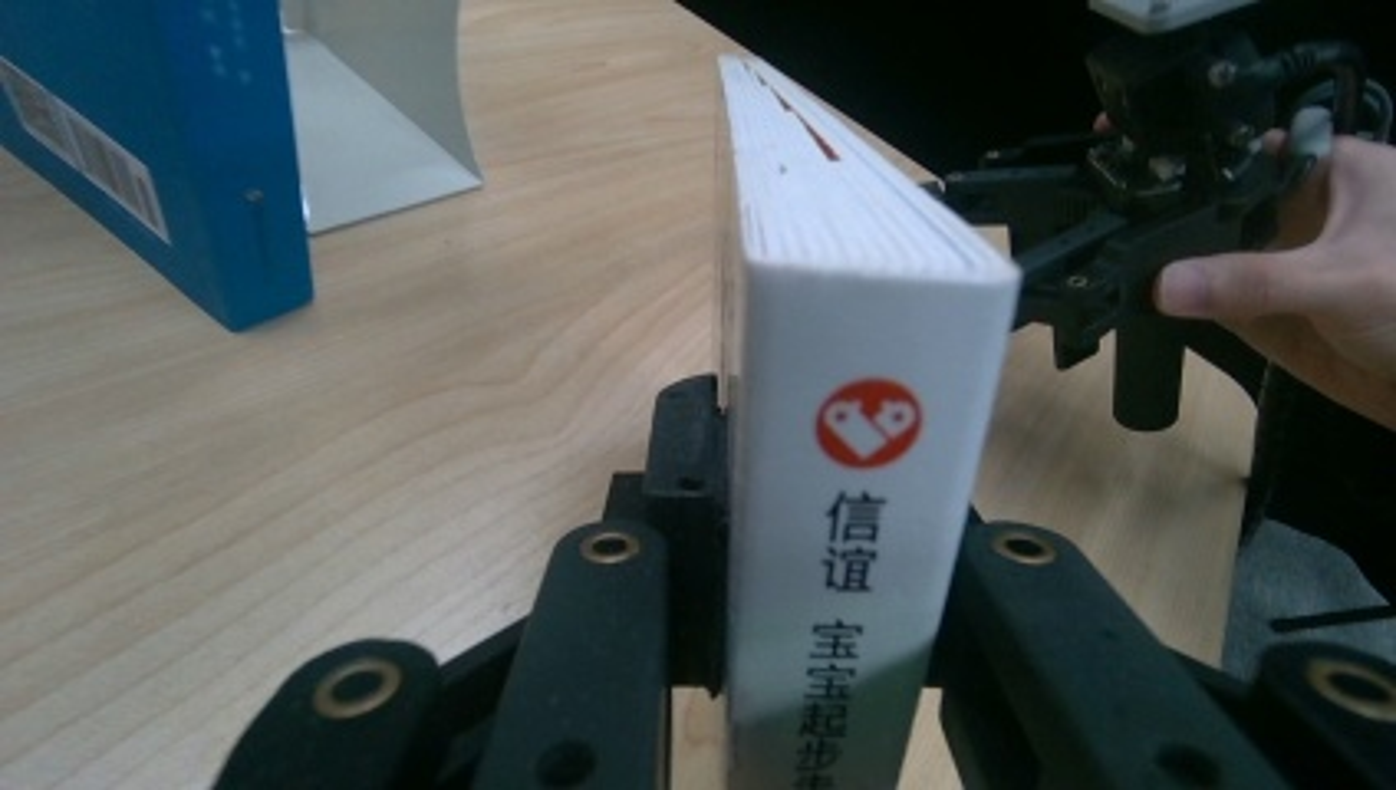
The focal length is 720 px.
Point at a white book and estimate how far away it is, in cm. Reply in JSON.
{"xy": [870, 288], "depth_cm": 4.9}
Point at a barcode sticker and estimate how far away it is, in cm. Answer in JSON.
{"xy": [70, 136], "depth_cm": 20.4}
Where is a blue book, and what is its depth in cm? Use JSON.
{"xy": [146, 90], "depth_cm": 16.8}
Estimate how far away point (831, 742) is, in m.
0.070
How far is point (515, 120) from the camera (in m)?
0.354
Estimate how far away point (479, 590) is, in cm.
19.5
